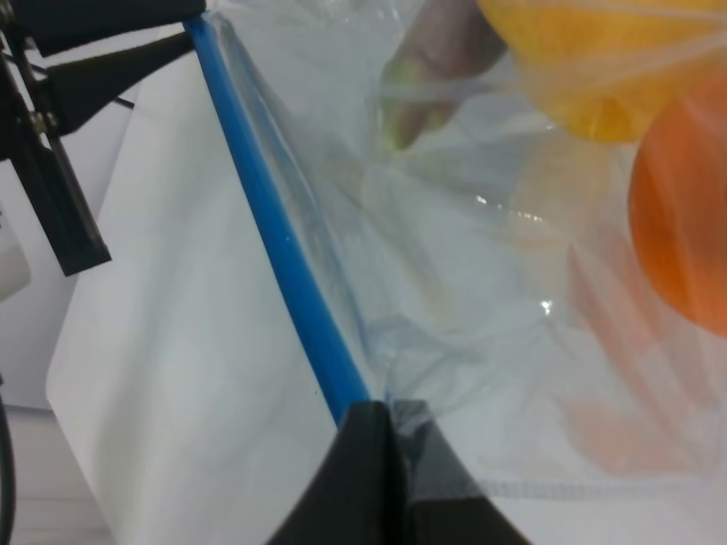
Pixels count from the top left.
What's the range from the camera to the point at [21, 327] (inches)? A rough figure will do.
33 inches
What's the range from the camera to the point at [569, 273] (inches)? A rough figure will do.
11 inches
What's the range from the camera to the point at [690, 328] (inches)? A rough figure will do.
9 inches
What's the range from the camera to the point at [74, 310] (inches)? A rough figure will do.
28 inches
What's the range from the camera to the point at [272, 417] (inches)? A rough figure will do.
16 inches
